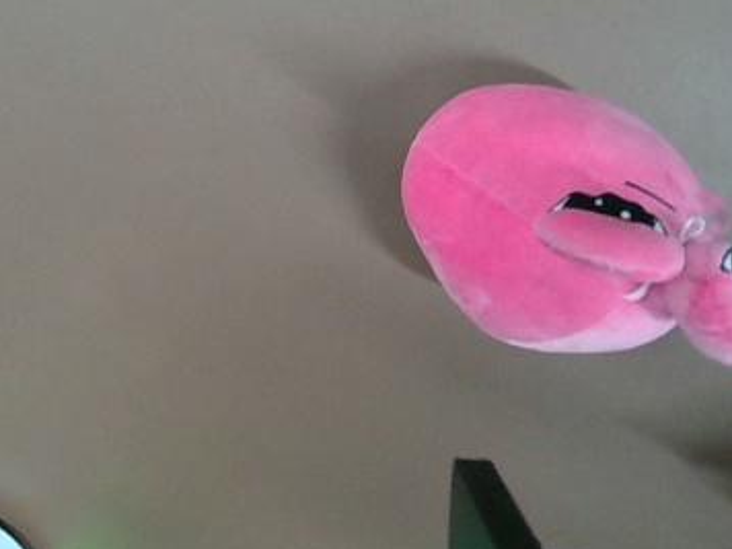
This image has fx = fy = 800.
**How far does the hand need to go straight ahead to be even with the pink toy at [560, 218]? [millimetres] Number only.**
210

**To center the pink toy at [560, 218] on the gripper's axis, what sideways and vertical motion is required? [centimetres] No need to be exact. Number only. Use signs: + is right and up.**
(15, 4)

